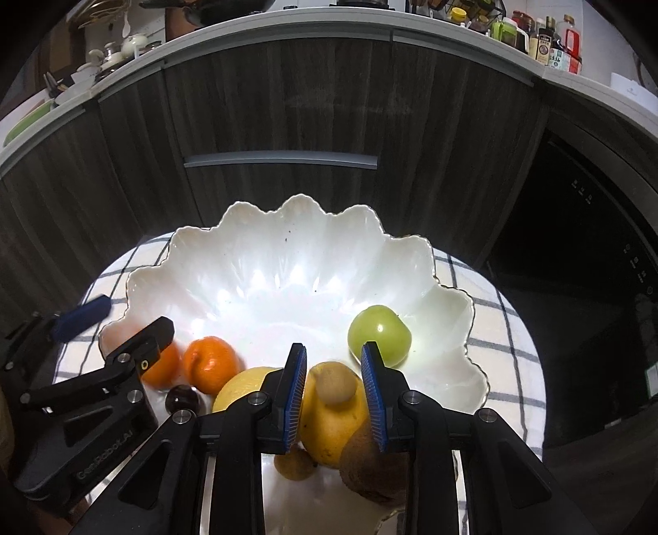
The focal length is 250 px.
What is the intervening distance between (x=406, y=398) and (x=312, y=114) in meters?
0.622

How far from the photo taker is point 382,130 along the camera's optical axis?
51.8cm

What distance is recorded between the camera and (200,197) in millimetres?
732

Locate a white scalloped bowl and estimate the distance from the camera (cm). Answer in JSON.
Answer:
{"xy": [288, 264], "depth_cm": 25.0}

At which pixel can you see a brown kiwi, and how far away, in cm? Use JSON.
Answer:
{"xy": [366, 465], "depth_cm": 9.4}

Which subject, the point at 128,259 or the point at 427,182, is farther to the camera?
the point at 427,182

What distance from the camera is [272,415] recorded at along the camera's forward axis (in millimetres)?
72

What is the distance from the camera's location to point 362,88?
1.456ft

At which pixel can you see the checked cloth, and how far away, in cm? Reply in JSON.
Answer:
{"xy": [502, 329], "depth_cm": 22.5}

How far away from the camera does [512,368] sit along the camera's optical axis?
0.644ft

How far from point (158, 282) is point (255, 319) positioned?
10.0 centimetres

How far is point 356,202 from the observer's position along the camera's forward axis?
0.693 m

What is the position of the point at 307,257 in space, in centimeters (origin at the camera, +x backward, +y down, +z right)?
(-24.9, -2.5, -2.5)

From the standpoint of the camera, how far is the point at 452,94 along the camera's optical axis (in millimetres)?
408

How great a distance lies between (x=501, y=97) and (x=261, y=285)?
645 mm

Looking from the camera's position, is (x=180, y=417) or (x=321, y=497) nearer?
(x=180, y=417)

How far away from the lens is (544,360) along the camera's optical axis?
406 millimetres

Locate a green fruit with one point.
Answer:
[378, 336]

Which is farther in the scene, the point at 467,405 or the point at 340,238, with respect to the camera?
the point at 340,238

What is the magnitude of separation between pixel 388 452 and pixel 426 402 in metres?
0.021

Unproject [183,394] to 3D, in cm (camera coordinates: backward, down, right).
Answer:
(-15.4, 8.5, -11.3)
